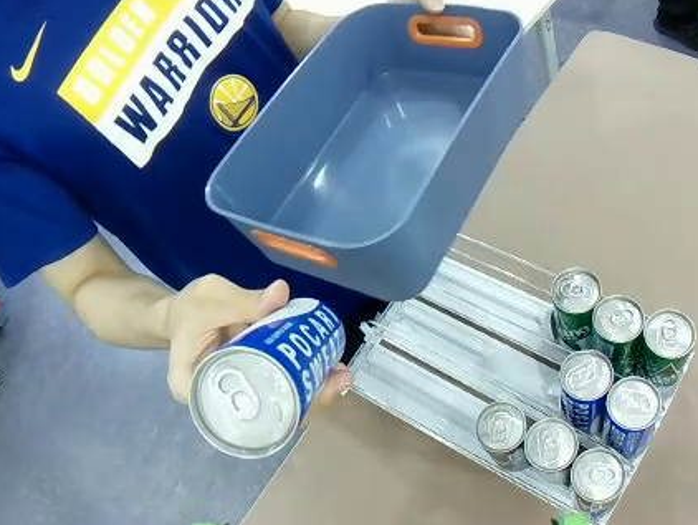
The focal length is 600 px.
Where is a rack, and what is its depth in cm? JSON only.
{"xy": [458, 348], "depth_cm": 74.3}
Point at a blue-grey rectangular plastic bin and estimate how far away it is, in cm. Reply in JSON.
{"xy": [363, 166], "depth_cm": 59.2}
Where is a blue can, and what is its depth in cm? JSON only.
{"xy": [634, 404], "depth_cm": 51.9}
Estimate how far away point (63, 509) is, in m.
1.899
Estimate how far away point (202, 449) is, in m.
1.841
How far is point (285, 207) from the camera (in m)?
0.587
